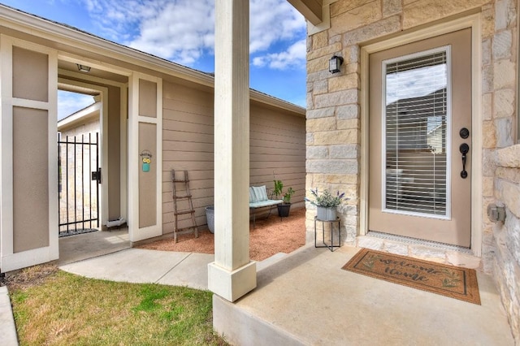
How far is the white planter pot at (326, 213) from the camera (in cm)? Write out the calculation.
Edges: (316, 213), (336, 213)
True span ~ 22.0 cm
Span in the image = 336 - 316 = 20 px
Focal length ~ 250 px
Distance = focal length * true span / span in the image = 250 * 22.0 / 20 = 275.0 cm
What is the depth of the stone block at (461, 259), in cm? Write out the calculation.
Edges: (446, 257), (480, 262)
True span ~ 30.6 cm
Span in the image = sqrt((480 - 446)**2 + (262 - 257)**2) = 34 px
Distance = focal length * true span / span in the image = 250 * 30.6 / 34 = 225.0 cm
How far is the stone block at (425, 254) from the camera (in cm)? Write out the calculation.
Edges: (408, 249), (446, 257)
True span ~ 36.8 cm
Span in the image = sqrt((446 - 408)**2 + (257 - 249)**2) = 39 px
Distance = focal length * true span / span in the image = 250 * 36.8 / 39 = 235.9 cm
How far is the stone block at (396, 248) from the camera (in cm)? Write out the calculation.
Edges: (383, 245), (408, 250)
True span ~ 26.1 cm
Span in the image = sqrt((408 - 383)**2 + (250 - 245)**2) = 25 px
Distance = focal length * true span / span in the image = 250 * 26.1 / 25 = 261.0 cm
